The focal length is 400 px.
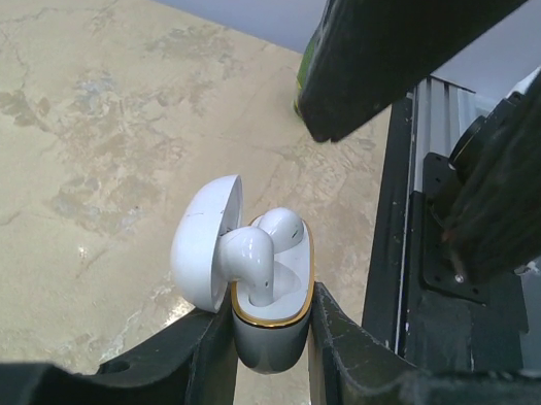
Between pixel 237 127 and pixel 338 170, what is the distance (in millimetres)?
127

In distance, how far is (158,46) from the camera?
21.39 inches

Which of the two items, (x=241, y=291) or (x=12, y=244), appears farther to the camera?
(x=12, y=244)

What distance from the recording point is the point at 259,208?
40.4 cm

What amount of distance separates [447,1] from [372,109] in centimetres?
2.6

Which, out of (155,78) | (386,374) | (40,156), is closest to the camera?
(386,374)

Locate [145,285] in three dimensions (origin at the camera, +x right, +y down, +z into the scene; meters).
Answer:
(-0.102, 0.068, 0.331)

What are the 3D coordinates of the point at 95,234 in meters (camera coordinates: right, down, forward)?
(-0.150, 0.028, 0.353)

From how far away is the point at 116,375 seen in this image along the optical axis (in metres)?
0.064

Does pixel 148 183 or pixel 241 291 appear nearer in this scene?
pixel 241 291

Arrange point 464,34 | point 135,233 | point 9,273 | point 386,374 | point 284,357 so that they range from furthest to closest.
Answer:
point 135,233 > point 9,273 > point 284,357 > point 464,34 > point 386,374

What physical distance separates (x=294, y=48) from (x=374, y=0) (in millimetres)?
605

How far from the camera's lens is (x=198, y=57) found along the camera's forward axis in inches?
21.52

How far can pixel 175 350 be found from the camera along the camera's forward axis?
81 mm

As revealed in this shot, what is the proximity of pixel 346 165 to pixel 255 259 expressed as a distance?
0.385 m

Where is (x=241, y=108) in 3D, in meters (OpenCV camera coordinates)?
(-0.034, -0.113, 0.497)

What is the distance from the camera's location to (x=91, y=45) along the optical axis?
20.39 inches

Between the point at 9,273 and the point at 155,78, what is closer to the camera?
the point at 9,273

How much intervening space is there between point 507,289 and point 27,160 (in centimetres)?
48.4

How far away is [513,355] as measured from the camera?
13.47 inches

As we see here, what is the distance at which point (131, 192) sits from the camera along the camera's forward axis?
0.389m

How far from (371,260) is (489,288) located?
0.406 feet

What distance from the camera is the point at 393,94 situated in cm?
9.1
